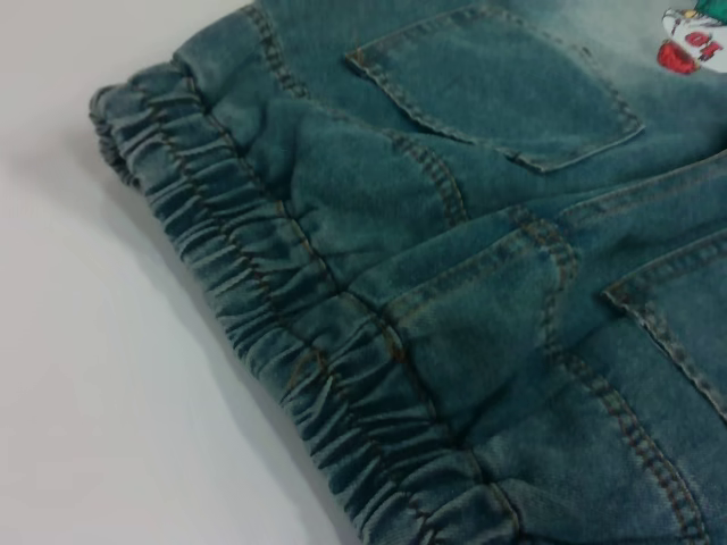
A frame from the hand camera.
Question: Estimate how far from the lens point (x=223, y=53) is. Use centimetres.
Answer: 28.3

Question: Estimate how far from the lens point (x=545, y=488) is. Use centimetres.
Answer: 21.1

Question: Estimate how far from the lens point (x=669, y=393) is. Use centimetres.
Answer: 24.5

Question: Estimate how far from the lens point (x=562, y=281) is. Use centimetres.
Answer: 26.5

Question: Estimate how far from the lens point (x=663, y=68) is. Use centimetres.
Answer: 38.9

